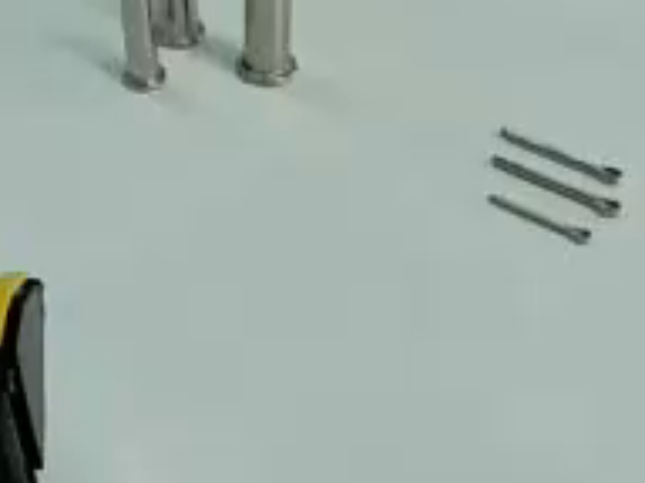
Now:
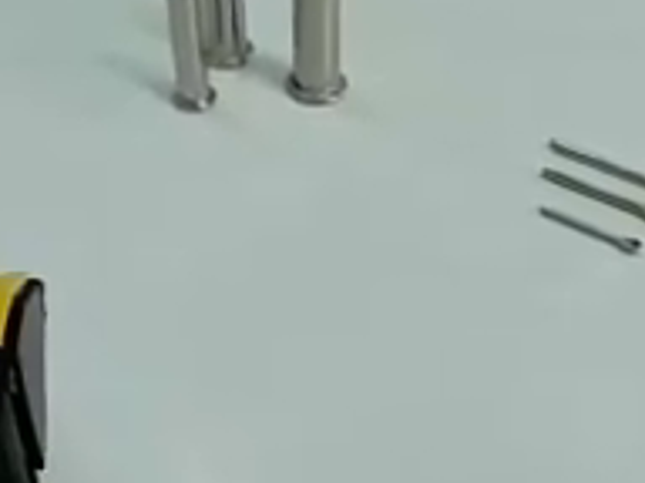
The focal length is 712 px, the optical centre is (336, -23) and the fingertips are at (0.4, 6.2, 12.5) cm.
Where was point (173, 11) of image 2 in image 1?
out of view
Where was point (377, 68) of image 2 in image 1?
[331, 55]
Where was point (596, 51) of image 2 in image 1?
[552, 43]
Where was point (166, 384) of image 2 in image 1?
[119, 368]
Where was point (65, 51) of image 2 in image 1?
[15, 30]
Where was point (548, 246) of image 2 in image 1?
[501, 238]
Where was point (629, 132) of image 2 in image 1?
[584, 126]
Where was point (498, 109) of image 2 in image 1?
[455, 96]
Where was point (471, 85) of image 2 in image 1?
[425, 72]
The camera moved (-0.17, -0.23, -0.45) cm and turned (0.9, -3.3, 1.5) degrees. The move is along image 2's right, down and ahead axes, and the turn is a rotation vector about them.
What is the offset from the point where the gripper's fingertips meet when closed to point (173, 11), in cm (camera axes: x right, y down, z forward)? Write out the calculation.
In image 1: out of view, so can't triangulate
Depth by eye ≈ 28.1 cm
Right of the camera ≈ -6.6 cm
Down from the camera ≈ 1.4 cm
From the fingertips = (right, down, depth) − fingertips = (-6.6, 1.4, 28.1) − (0.4, 6.2, 12.5) = (-7.0, -4.8, 15.6) cm
If I closed now, would that point be between the fingertips? no
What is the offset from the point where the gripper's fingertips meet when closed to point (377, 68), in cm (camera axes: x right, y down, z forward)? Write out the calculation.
In image 1: (331, 55)
Lens distortion: small
With the camera's turn undone = (331, 55) rotated by (-0.9, 3.3, -1.5) degrees = (374, 66)
Parallax in x = 374 − 377 = -3 px, too small to triangulate
Depth by eye ≈ 32.4 cm
Right of the camera = (x − centre x) × depth ÷ focal length = (377 − 336) × 32.4 ÷ 712 = 1.9 cm
Down from the camera = (y − centre y) × depth ÷ focal length = (68 − (-23)) × 32.4 ÷ 712 = 4.1 cm
From the fingertips = (right, down, depth) − fingertips = (1.9, 4.1, 32.4) − (0.4, 6.2, 12.5) = (1.5, -2.1, 19.9) cm
If I closed now, would that point be between the fingertips? no
